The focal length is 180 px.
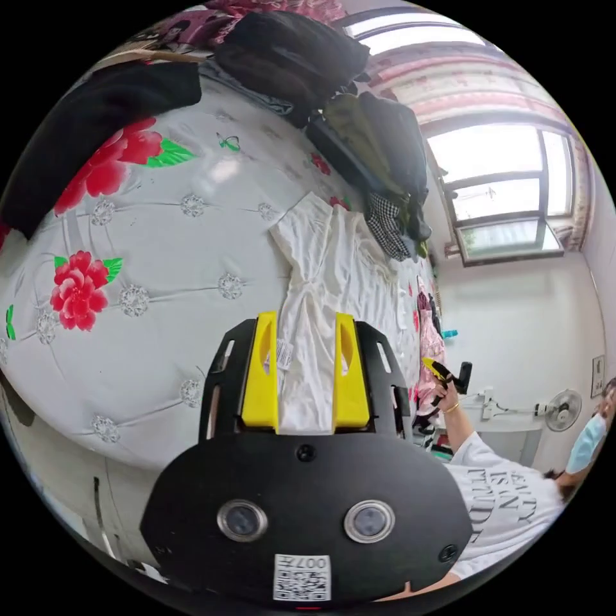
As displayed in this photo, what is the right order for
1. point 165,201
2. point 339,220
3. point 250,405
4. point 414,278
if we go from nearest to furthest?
point 250,405 < point 165,201 < point 339,220 < point 414,278

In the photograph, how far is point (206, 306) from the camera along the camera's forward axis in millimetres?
185

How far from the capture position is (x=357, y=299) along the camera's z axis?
0.42 m

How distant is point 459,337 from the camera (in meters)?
1.62

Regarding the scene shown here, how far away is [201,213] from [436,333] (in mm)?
1313

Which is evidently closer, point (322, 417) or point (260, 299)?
point (260, 299)

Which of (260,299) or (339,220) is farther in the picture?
(339,220)

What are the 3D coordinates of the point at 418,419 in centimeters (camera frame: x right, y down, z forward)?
(69.0, 67.3, 91.8)

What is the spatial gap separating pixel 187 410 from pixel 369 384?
187 mm

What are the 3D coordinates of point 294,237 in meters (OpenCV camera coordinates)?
(-0.027, -0.131, 0.291)

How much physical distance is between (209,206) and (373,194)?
50.9cm

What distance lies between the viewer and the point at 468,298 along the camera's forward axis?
5.309 ft

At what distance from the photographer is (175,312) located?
0.16 m

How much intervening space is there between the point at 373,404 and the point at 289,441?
0.123ft

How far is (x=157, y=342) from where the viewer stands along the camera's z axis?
14.2 cm

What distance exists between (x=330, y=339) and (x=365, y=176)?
0.48m

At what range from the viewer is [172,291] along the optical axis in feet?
0.52

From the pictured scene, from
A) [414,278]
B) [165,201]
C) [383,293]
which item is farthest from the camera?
[414,278]

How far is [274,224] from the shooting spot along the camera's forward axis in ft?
0.86

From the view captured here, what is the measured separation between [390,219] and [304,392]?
1.750 feet

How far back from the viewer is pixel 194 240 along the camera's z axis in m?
0.18

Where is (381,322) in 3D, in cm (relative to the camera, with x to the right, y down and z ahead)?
(21.0, 2.2, 51.0)

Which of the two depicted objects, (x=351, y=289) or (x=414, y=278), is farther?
(x=414, y=278)
